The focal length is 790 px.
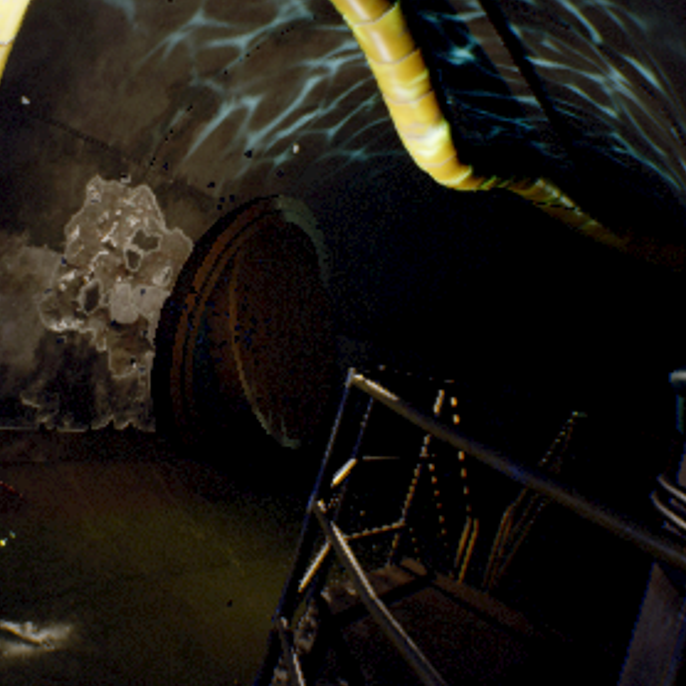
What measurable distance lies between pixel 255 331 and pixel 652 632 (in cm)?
539

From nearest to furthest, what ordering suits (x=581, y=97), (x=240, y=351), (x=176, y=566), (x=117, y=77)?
(x=117, y=77) < (x=176, y=566) < (x=581, y=97) < (x=240, y=351)

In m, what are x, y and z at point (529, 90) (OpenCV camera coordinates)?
(1.49, -2.15, 7.00)

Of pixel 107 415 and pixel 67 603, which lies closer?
pixel 67 603

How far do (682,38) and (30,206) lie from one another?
4360 millimetres

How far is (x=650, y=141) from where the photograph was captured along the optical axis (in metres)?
6.59

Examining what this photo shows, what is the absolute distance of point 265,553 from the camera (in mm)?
7934

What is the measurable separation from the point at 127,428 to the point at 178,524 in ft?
3.67

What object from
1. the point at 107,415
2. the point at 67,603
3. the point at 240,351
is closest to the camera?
the point at 67,603

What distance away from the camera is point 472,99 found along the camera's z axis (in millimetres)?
7612

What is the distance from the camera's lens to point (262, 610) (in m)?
6.59

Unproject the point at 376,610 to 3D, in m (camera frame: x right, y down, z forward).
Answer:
(0.06, 0.68, 2.18)

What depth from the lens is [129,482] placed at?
24.3 ft

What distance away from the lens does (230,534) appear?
7.78 metres

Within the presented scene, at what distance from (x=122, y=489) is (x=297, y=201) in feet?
12.4

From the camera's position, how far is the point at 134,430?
790 cm

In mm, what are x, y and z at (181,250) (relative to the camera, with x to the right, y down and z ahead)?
(-1636, -915, 7657)

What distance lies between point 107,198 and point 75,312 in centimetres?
104

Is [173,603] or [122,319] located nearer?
[173,603]

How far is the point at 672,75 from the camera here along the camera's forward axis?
163 inches

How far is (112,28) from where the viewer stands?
544 centimetres

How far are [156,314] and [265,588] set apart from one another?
8.89ft
